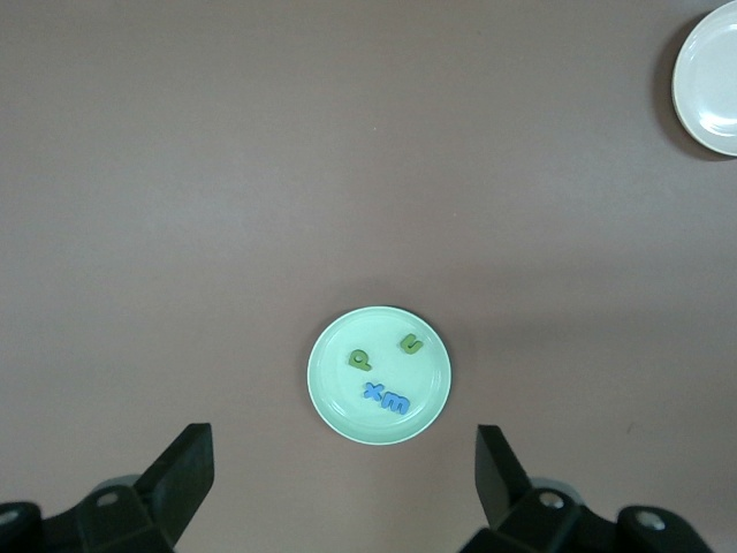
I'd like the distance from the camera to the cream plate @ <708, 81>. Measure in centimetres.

59.1 centimetres, roughly.

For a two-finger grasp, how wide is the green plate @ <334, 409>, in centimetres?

Something like 20.2 centimetres.

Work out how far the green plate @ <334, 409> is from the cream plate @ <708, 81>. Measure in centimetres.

Estimated: 67.8 centimetres.

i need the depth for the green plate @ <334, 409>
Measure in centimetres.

I'd estimate 64.3 centimetres.

